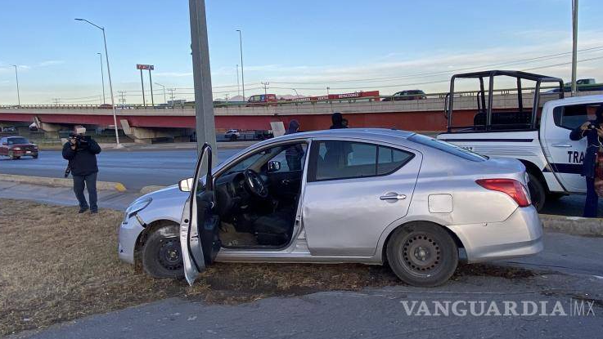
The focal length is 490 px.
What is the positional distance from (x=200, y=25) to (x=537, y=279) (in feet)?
19.4

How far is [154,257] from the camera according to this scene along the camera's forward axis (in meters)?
5.09

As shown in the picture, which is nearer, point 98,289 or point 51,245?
point 98,289

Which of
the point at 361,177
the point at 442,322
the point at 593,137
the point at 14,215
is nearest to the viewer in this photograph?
the point at 442,322

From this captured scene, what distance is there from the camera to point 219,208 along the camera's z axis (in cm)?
516

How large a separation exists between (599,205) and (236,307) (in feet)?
22.0

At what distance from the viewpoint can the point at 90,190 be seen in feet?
29.6

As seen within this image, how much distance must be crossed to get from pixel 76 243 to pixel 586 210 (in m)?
7.18

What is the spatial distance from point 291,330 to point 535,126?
587cm

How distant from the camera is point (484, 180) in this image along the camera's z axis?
4382 mm

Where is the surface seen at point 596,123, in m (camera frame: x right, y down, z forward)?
(3.99, -0.62, 6.73)

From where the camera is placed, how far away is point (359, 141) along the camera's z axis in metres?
4.79

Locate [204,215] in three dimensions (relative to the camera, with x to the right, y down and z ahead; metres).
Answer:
(-0.92, 0.43, 4.63)

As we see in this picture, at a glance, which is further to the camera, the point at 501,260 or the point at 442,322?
the point at 501,260

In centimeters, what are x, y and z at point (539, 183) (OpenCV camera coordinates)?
(366, 21, 763)

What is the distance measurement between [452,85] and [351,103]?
3588cm

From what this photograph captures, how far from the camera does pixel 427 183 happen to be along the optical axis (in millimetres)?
4443

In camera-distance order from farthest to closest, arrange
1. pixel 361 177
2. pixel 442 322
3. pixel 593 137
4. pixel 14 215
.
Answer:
pixel 14 215 > pixel 593 137 > pixel 361 177 > pixel 442 322

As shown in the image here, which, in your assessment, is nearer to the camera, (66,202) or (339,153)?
(339,153)

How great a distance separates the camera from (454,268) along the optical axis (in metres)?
4.47

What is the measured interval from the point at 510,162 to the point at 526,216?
0.74 metres

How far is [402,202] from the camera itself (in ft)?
14.5

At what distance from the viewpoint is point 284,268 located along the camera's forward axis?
5328mm
